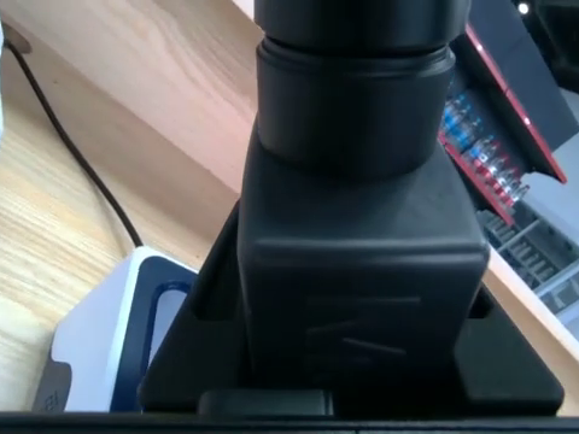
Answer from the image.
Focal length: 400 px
Between the point at (145, 197) and the point at (234, 391), the lens is nearest to the point at (234, 391).
Between the point at (93, 282) and the point at (127, 276), the nearer to the camera turns out to be the point at (127, 276).
Seen from the camera, the point at (220, 27) lies at a depth of 390 mm.
The point at (36, 406) sits 158 mm from the camera.
The estimated distance from the point at (145, 197) to the point at (36, 406) is 196 mm.
The depth at the point at (30, 136) is 277 mm.
Measured point to point, the point at (234, 391) and the point at (127, 276) are 112 mm apart.
The straight-line distance between the point at (30, 136) and the point at (220, 27) is 205 mm.
